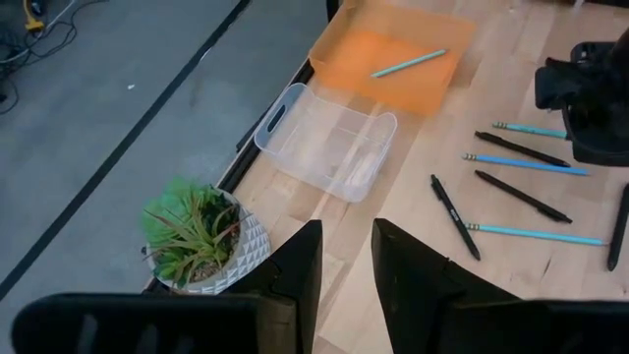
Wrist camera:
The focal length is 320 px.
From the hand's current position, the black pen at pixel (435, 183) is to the right.
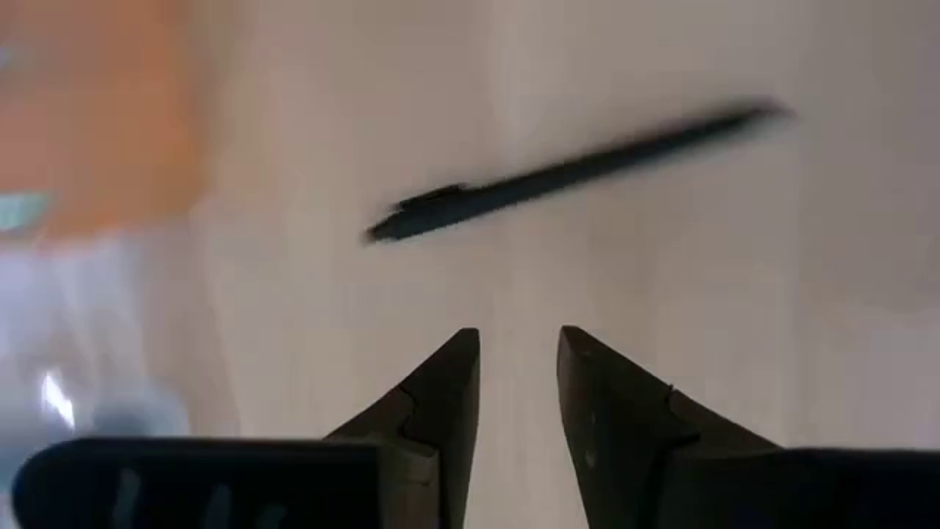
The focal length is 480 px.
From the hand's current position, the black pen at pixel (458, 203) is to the left.
